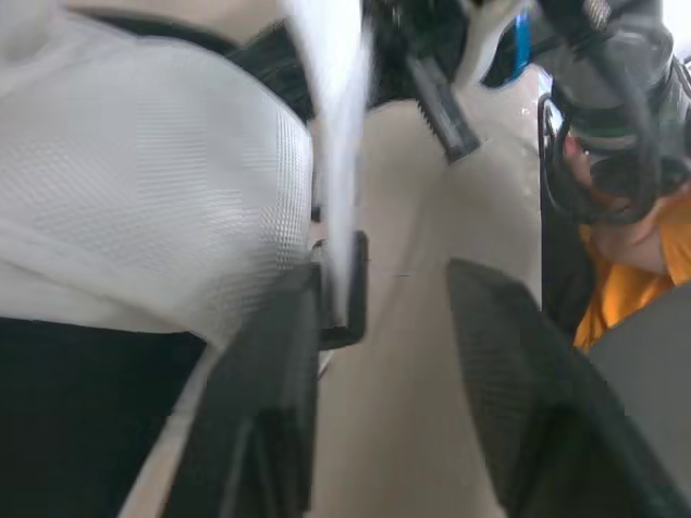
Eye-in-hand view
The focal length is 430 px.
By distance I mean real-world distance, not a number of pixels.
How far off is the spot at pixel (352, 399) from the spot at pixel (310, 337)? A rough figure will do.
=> 11 centimetres
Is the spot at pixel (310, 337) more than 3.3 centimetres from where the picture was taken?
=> Yes
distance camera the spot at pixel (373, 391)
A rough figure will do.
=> 18 centimetres
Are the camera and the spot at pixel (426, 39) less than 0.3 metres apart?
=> Yes
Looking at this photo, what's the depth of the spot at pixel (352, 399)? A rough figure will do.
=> 17 centimetres
